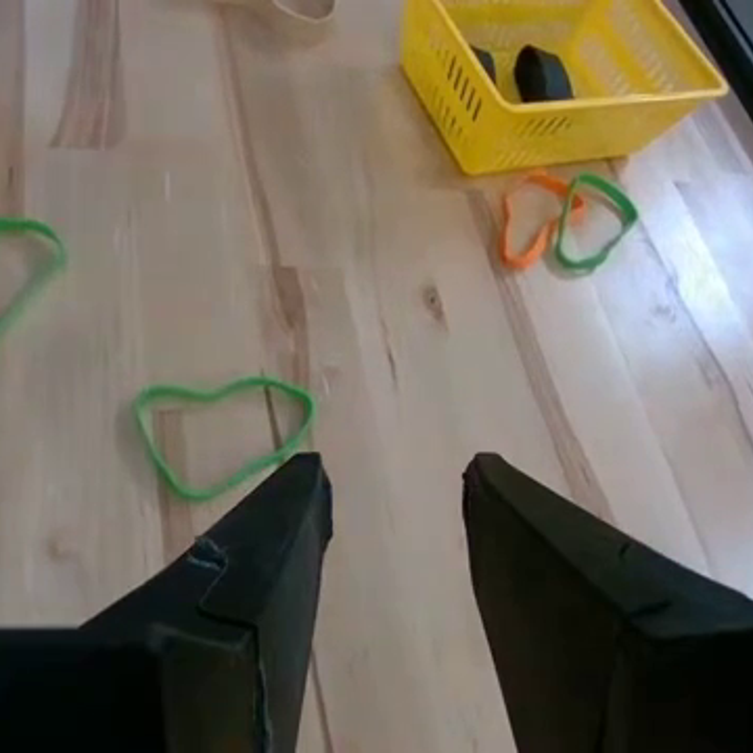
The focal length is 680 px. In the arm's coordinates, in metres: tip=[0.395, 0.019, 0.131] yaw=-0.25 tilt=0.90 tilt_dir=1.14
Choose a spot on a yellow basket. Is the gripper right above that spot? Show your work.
Yellow basket: at (645, 76)
Going straight down, the gripper lands at: (280, 630)
Offset right in the image ≈ 0.192 m
Offset up in the image ≈ 0.305 m
Image right, in the arm's axes = (cos(yaw), sin(yaw)) = (cos(-0.25), sin(-0.25)) = (0.969, -0.247)
Image up, in the arm's axes = (-sin(yaw), cos(yaw)) = (0.247, 0.969)
Move = offset right × image right + offset up × image up = 0.192 × (0.969, -0.247) + 0.305 × (0.247, 0.969) = (0.261, 0.248) m
New position = tip + move = (0.395, 0.019) + (0.261, 0.248) = (0.656, 0.267) m
Length of the move = √(0.261² + 0.248²) = 0.360 m
Lined up (within 0.02 m)? 0.360 ≥ 0.02, so no
